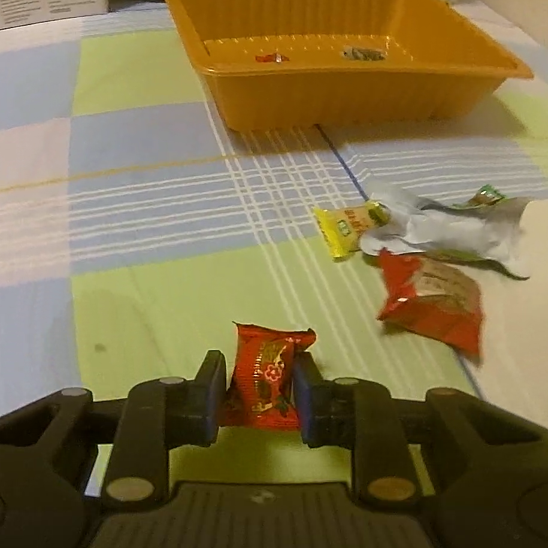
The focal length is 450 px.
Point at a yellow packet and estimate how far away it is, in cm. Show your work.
Position in the image: (341, 226)
Edge pixels: (322, 235), (383, 207)
Apparent size = sqrt((383 - 322)^2 + (235 - 207)^2) = 67 px
Physical size ≈ 3.7 cm
Depth = focal length * physical size / apparent size = 450 * 3.7 / 67 = 24.9 cm
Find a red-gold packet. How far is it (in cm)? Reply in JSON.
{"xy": [261, 388], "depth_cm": 13.5}
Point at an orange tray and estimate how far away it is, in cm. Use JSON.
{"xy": [441, 42], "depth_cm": 37.1}
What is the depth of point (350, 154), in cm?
29.5
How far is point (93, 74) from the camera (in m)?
0.334
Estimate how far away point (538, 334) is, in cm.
21.0
